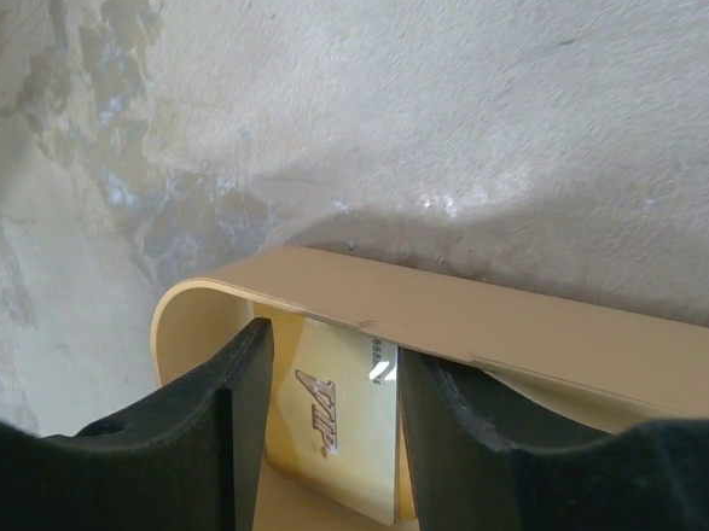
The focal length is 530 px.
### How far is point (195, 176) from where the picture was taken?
194mm.

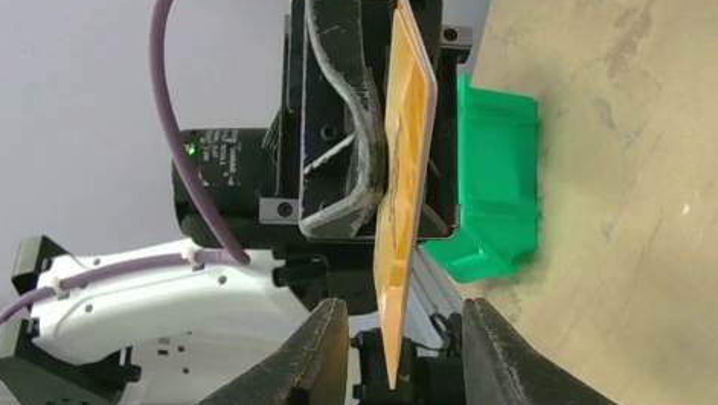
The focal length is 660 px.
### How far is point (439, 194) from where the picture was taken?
258mm.

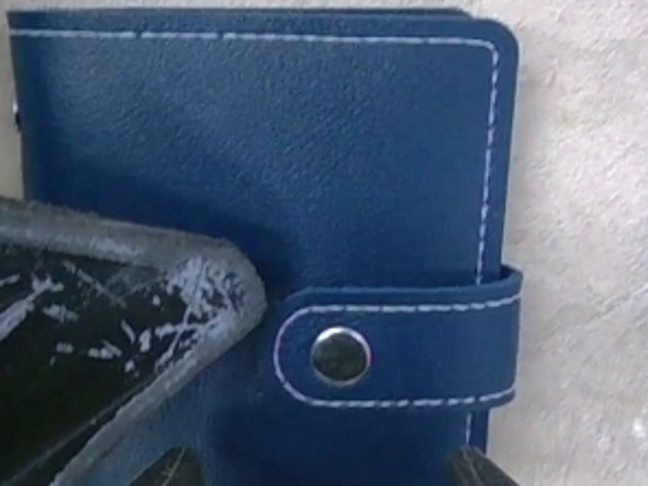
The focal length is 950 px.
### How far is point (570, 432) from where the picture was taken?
179mm.

